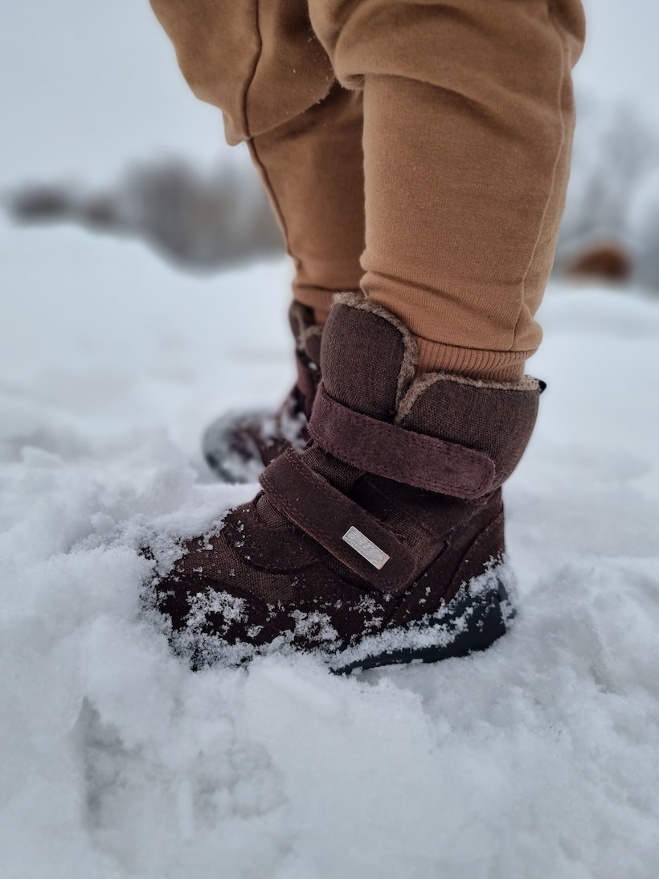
**Question:** How far does the camera sit from the black rubber sole at (x=438, y=634)?
**Answer:** 34.8 cm.

**Question:** What is the depth value of the point at (x=90, y=700)?
**Answer:** 28.5 cm.

**Question:** What's the camera's distance to the elastic ankle cuff at (x=471, y=361)?
**Answer:** 32.3 cm.

